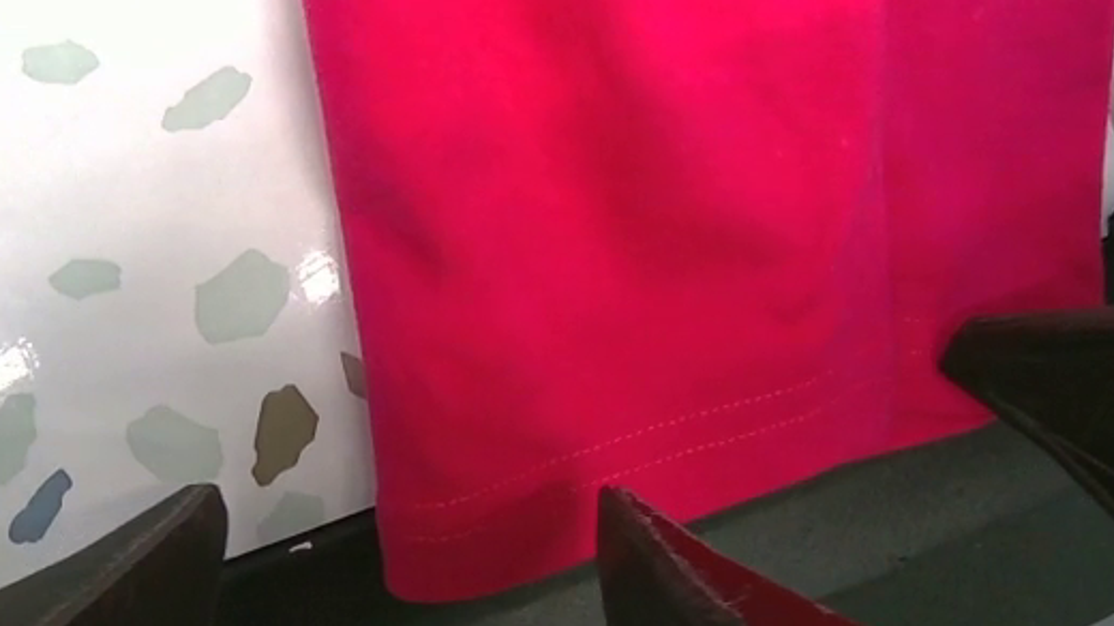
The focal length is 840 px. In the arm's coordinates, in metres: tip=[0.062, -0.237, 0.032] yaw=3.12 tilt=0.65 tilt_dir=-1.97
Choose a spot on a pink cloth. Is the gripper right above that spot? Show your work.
Pink cloth: pixel (699, 125)
Where the gripper would land: (393, 483)
Error right in the image ≈ 0.056 m
Error up in the image ≈ 0.065 m
Image right, in the arm's axes = (cos(yaw), sin(yaw)) = (cos(3.12), sin(3.12)) = (-1.000, 0.022)
Image up, in the arm's axes = (-sin(yaw), cos(yaw)) = (-0.022, -1.000)
Move = error right * image right + error up * image up = 0.056 * (-1.000, 0.022) + 0.065 * (-0.022, -1.000) = (-0.057, -0.064) m
New position = tip + move = (0.062, -0.237) + (-0.057, -0.064) = (0.005, -0.301) m
Distance to move = sqrt((-0.057)^2 + (-0.064)^2) = 0.086 m
Lined up (within 0.02 m)? 0.086 >= 0.02, so no
